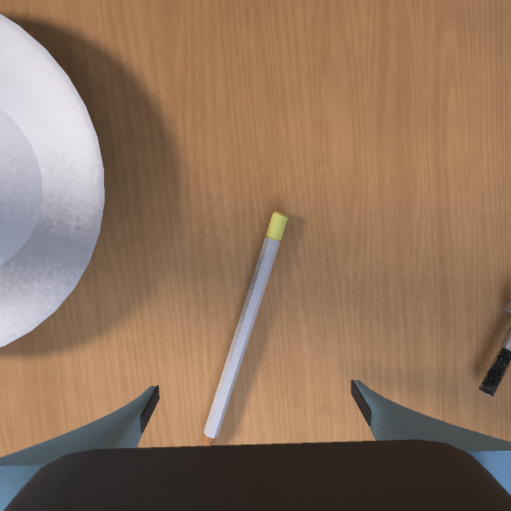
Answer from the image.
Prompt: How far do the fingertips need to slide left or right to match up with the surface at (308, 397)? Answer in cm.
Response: 3 cm right

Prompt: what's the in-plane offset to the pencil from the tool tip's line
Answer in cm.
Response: 0 cm left, then 1 cm up

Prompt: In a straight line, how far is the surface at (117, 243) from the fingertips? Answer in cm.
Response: 10 cm

